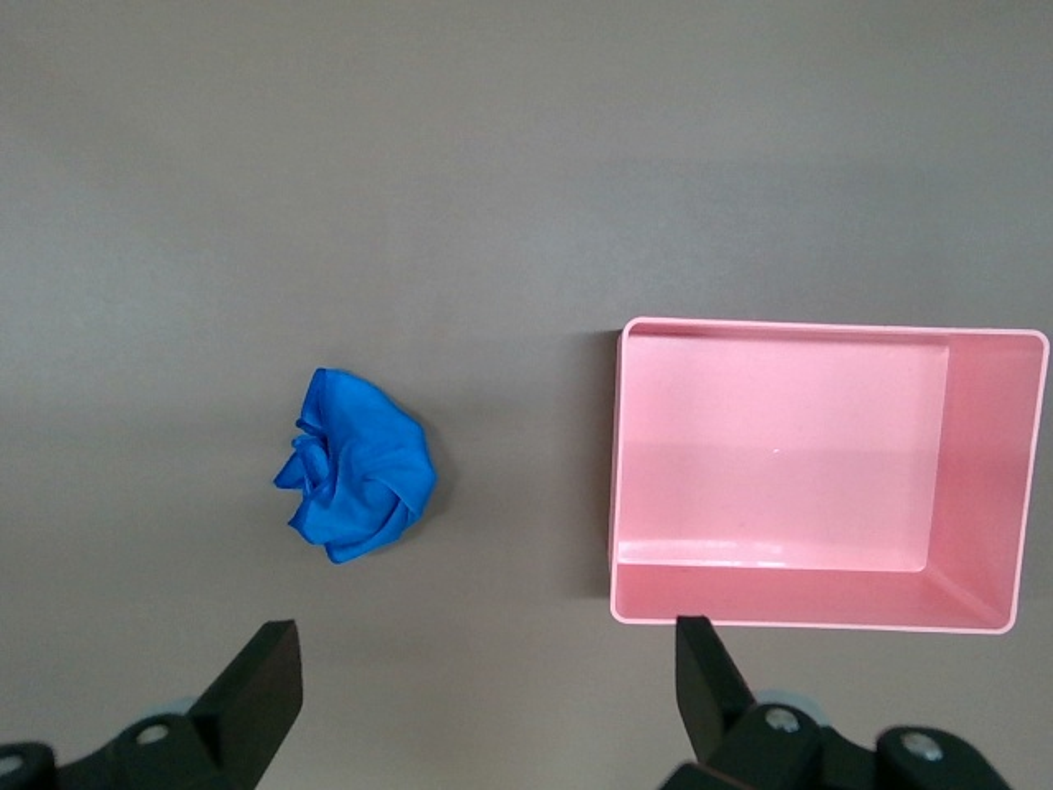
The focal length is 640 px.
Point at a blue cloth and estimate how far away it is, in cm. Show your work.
Location: (359, 464)
Edges: (327, 554), (386, 397)
Size in pixels = sqrt((386 - 327)**2 + (554 - 397)**2) = 168 px
True size ~ 15.3 cm
Depth = focal length * true size / size in pixels = 640 * 15.3 / 168 = 58.3 cm
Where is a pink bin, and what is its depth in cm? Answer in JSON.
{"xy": [816, 476], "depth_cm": 59.0}
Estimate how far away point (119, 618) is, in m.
0.623
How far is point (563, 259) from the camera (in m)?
0.575
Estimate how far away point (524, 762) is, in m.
0.636
